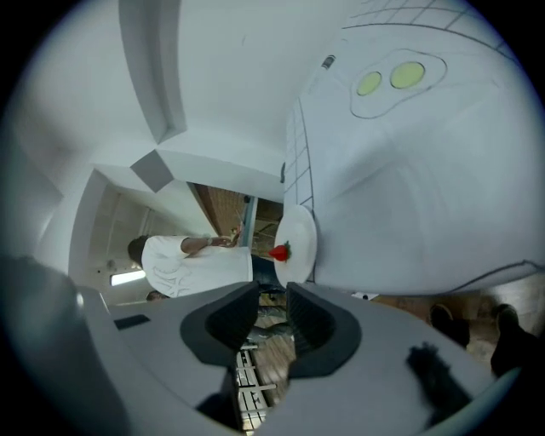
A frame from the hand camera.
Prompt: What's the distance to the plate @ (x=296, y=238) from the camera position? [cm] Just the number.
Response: 22.2

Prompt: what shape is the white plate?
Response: The plate is round.

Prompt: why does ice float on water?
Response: Ice floats because it is less dense than liquid water.

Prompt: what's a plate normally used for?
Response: Serving food

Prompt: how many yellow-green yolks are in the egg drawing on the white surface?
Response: Two yolks

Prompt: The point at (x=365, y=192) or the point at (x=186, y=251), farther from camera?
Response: point at (x=186, y=251)

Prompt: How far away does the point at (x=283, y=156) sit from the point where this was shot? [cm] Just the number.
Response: 82.5

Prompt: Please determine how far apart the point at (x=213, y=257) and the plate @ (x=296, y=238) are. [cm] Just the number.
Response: 49.4

